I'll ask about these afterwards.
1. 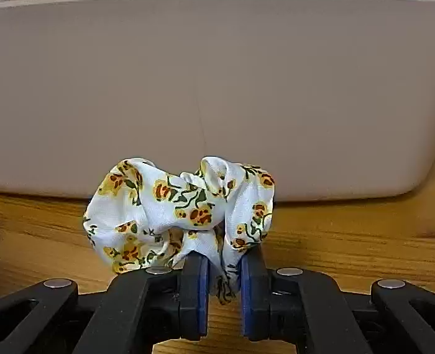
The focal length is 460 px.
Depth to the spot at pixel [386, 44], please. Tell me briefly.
Depth: 16.4 centimeters.

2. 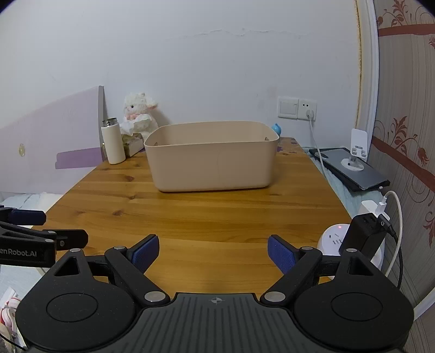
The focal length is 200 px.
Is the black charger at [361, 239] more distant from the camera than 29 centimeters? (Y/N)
N.

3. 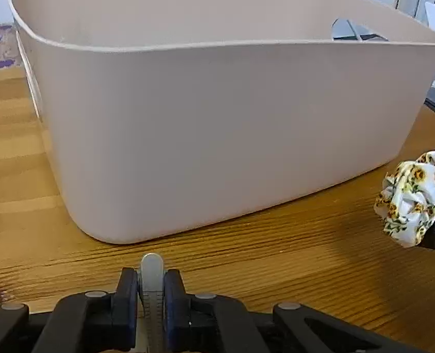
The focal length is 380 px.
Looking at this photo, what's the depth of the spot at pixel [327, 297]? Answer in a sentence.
I'd say 19.7 centimeters.

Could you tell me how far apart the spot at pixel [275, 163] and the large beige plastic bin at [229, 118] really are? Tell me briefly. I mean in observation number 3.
Looks like 5.1 centimeters.

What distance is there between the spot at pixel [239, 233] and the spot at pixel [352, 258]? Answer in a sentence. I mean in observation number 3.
My estimate is 7.2 centimeters.

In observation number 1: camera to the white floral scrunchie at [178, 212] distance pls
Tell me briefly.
Close to 12.2 centimeters.

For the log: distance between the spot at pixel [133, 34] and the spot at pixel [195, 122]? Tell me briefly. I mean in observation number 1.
Estimated: 4.6 centimeters.

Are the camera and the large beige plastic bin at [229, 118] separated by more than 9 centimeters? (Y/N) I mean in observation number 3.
Y.

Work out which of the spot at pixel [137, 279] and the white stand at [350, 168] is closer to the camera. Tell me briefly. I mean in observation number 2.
The spot at pixel [137, 279], by the look of it.

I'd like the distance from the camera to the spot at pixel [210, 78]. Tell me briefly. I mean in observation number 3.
Roughly 13.5 centimeters.

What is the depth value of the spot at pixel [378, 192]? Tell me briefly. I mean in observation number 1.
Maybe 22.3 centimeters.

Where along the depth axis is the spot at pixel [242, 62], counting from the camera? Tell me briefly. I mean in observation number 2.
Around 67.7 centimeters.

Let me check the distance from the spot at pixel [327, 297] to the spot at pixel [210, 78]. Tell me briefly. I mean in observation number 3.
About 13.4 centimeters.

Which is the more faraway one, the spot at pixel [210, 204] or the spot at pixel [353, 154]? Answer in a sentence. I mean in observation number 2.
That would be the spot at pixel [353, 154].

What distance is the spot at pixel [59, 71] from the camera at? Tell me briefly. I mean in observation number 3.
12.3 centimeters, roughly.

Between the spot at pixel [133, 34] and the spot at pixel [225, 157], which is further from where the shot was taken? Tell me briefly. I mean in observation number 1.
The spot at pixel [225, 157], by depth.

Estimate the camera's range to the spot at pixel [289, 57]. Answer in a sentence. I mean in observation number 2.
The depth is 63.5 centimeters.

